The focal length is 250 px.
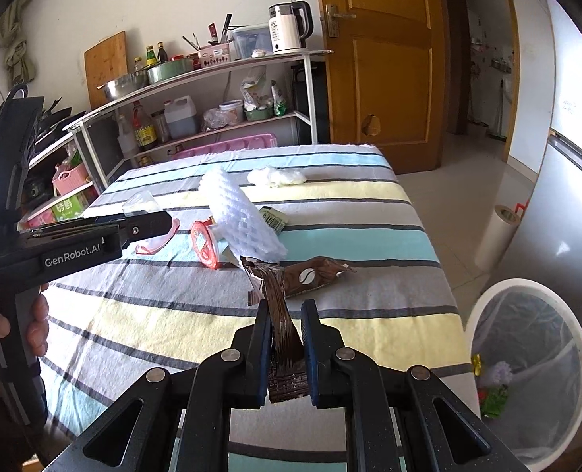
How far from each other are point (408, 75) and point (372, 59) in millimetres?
240

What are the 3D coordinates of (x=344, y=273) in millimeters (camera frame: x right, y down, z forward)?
(45, 32, 201)

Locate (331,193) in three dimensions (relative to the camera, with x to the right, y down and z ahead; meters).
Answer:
(0.051, -0.054, 0.302)

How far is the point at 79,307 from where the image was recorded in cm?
19.1

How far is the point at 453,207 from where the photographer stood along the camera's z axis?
1.092m

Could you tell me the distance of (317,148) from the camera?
42.4 cm

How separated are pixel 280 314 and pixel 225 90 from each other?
55.40 inches

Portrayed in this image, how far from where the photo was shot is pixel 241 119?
1168mm

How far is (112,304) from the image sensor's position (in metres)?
0.195

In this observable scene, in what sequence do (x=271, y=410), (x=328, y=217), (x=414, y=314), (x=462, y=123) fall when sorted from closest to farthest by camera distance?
(x=271, y=410) → (x=414, y=314) → (x=328, y=217) → (x=462, y=123)

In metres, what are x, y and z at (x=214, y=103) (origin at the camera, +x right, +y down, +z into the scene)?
(-0.421, -0.752, 1.185)

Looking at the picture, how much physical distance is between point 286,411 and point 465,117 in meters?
3.099

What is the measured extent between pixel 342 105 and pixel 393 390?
48.44 inches

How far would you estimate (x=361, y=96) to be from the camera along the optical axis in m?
1.036

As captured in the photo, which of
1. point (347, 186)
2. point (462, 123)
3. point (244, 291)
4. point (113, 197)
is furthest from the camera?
point (462, 123)

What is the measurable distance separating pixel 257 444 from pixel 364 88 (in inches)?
51.32

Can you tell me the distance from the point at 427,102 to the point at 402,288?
4.657ft

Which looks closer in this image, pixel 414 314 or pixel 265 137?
pixel 414 314

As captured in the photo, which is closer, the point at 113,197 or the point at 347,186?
the point at 347,186

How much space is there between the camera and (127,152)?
104.8cm

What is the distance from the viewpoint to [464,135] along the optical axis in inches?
82.68

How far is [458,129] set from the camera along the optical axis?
208.7cm

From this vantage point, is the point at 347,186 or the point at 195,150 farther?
the point at 195,150
